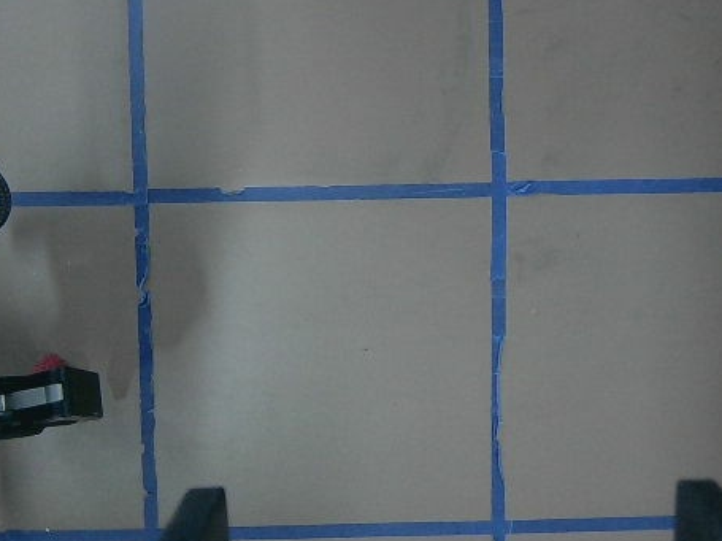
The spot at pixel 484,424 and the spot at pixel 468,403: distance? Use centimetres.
1.9 centimetres

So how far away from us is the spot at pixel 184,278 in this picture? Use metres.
0.511 metres

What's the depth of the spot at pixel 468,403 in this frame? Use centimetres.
51.7 centimetres

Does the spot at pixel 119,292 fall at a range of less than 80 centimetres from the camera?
yep

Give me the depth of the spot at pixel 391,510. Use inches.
20.7 inches

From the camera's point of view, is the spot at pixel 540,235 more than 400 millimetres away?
yep

